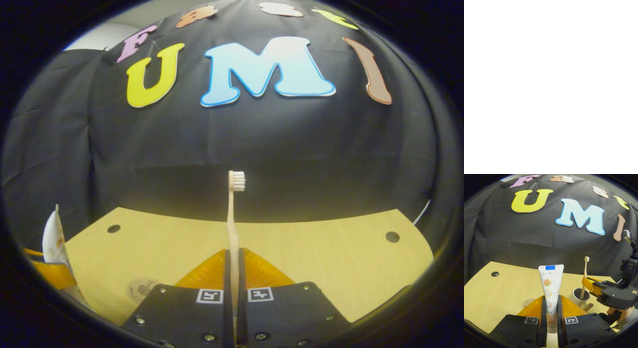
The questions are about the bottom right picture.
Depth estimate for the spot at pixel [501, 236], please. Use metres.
0.514 metres
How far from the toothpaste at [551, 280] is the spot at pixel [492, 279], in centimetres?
47.6 centimetres
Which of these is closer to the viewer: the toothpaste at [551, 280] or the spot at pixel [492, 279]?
the toothpaste at [551, 280]
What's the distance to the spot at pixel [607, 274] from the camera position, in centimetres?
68.2 centimetres
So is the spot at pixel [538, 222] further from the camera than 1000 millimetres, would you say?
no
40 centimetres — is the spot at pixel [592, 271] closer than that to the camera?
no
